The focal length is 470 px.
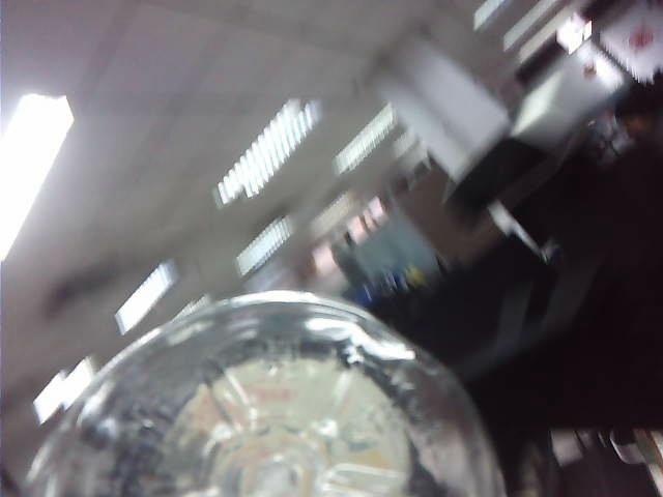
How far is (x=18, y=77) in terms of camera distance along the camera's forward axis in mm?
1879

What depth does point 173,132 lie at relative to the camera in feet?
9.650

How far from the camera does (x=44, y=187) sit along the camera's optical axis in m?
2.646

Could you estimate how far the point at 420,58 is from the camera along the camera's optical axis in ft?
12.299

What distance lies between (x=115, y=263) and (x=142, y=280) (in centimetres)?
69.0

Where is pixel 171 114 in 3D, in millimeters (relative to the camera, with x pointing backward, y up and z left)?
(-2757, 791, 986)

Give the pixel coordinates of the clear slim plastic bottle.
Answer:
(275, 415)

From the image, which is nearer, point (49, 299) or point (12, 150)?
point (12, 150)

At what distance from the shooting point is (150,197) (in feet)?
11.359

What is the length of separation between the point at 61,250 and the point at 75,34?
6.225ft

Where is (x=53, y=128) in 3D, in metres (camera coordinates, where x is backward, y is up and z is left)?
(-2.262, 0.579, 1.374)

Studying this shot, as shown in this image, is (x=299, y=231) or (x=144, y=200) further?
(x=299, y=231)

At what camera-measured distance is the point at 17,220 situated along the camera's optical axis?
2662 mm

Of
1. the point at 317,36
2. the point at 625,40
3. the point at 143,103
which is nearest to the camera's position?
the point at 143,103

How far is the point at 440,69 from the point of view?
12.054 ft

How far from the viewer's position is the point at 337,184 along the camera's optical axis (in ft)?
19.234

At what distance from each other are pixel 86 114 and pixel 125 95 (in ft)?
0.688

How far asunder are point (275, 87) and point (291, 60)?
252mm
